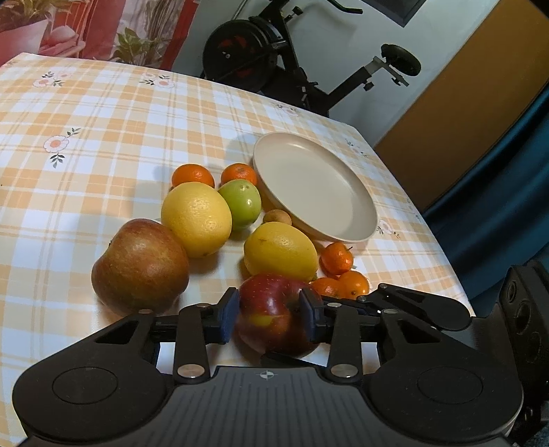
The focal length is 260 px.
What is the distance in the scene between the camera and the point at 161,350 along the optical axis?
0.148m

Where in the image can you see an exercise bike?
(290,66)

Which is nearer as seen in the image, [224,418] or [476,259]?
[224,418]

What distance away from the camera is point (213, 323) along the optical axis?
97 mm

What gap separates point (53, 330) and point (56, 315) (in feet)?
0.036

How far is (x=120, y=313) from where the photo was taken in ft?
0.417

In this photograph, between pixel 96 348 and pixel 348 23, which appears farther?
pixel 348 23

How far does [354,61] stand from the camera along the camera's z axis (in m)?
1.190

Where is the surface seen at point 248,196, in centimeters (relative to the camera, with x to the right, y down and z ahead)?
(-2.2, -2.4, 22.6)

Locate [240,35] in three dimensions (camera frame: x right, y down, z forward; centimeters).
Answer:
(-16.8, -99.3, 110.4)

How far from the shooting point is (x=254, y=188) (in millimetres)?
234

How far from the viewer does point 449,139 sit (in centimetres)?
72.6

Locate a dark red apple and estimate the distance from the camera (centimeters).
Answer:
[269, 317], 14.0 centimeters

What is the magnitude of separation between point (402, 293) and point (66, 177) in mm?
315

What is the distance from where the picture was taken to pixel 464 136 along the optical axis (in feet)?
2.266

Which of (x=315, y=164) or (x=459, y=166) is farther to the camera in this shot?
(x=459, y=166)

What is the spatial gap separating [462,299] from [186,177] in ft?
1.751

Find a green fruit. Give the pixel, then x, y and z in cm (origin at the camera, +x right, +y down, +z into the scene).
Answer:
(241,202), at (-2.8, -1.8, 22.2)

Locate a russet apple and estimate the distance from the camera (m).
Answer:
[140,265], 0.126 m

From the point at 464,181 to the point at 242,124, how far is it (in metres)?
0.826

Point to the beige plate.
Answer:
(356, 233)

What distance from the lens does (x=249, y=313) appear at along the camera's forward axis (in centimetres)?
14.4
